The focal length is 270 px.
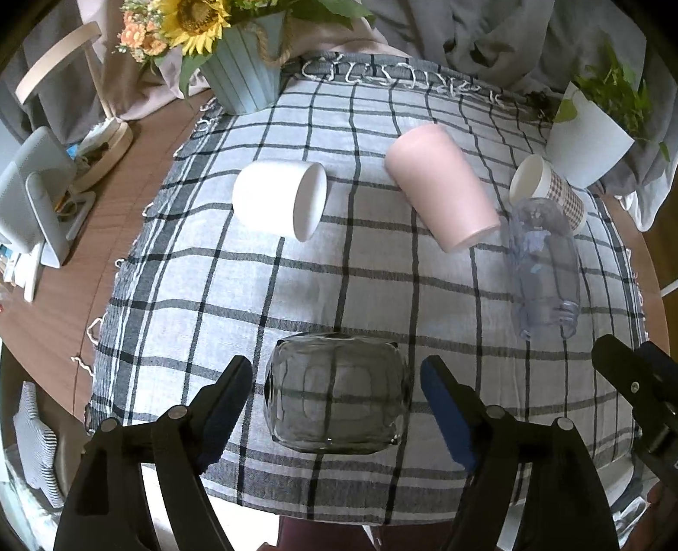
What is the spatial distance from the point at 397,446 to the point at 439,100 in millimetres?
496

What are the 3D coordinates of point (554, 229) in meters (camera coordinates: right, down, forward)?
(0.192, -0.044, 0.178)

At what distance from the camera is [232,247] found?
23.7 cm

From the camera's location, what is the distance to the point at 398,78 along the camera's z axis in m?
0.373

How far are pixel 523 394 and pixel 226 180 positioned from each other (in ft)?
1.234

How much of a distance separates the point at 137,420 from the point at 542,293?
366mm

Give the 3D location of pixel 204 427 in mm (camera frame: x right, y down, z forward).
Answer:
(-40, 44, 62)

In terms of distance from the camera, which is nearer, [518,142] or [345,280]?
[345,280]

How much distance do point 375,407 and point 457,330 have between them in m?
0.134

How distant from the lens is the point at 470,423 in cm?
6.5

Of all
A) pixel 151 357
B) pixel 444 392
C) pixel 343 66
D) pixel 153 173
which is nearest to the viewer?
pixel 444 392

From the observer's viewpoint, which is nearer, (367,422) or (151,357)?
(367,422)

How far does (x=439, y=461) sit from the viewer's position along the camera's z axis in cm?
15.7

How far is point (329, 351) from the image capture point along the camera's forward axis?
109 millimetres

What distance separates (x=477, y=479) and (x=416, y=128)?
244 millimetres

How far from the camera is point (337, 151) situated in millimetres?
294

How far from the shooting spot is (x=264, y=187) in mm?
190

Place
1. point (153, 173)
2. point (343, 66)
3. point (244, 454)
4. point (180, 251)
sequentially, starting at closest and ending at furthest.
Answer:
point (244, 454), point (180, 251), point (153, 173), point (343, 66)

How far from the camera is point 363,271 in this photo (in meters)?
0.227

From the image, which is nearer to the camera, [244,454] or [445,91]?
[244,454]

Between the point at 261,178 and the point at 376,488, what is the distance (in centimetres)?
25.4

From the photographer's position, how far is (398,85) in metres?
0.379

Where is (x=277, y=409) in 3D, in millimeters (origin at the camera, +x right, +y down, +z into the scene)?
(-26, 56, 99)
